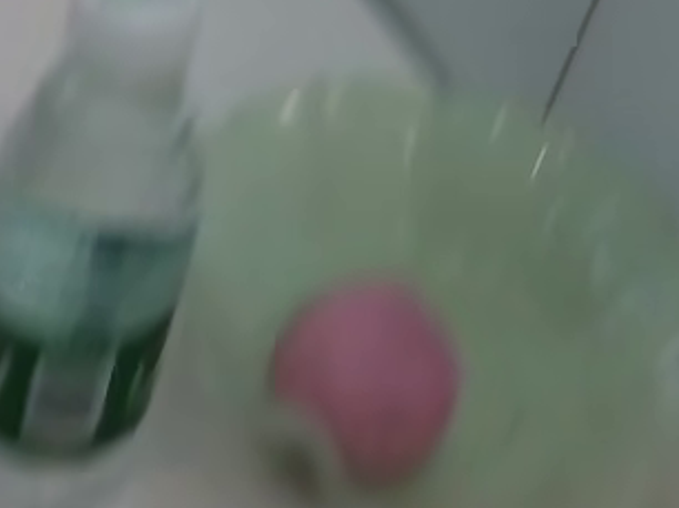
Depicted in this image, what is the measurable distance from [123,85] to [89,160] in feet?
0.079

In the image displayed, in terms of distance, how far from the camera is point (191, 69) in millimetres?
615

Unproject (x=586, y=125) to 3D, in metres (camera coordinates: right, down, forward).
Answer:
(0.108, -0.056, 0.581)

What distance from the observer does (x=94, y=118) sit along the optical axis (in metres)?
0.359

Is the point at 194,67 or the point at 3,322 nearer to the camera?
the point at 3,322

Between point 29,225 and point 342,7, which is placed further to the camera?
point 342,7

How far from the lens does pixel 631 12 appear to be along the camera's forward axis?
1.786ft

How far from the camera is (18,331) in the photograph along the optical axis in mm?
401

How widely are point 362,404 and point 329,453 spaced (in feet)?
0.071

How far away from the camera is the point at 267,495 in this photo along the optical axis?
464 millimetres

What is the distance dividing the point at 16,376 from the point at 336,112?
18.6 cm

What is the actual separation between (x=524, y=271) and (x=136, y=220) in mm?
221

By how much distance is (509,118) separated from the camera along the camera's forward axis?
55.9 centimetres

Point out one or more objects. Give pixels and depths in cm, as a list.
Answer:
- plate [613, 287]: 52.8 cm
- peach [367, 373]: 44.5 cm
- bottle [83, 262]: 38.2 cm

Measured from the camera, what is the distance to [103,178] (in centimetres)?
36.8

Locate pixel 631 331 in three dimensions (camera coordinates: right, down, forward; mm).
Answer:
(112, 30, 514)

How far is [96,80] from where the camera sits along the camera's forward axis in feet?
1.161

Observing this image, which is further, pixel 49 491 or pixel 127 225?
pixel 49 491
